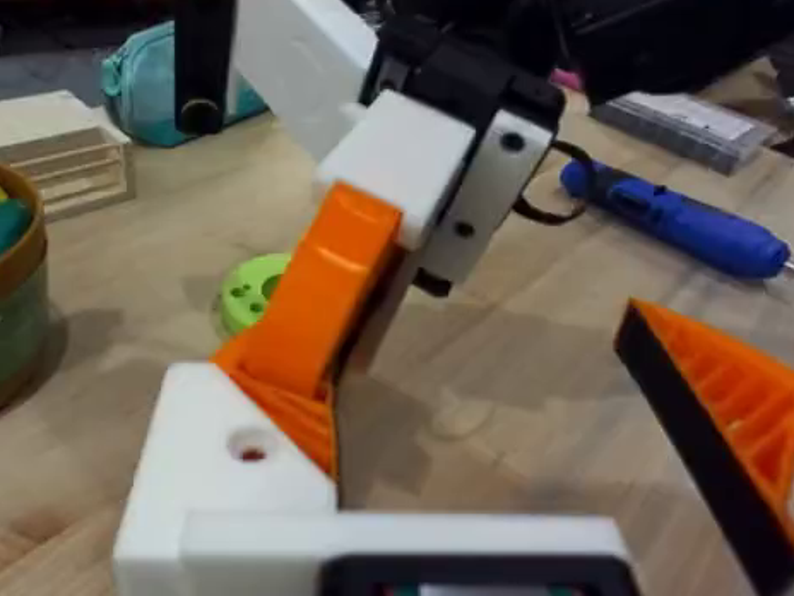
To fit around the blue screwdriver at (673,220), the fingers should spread five centimetres.
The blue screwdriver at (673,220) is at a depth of fifty-six centimetres.
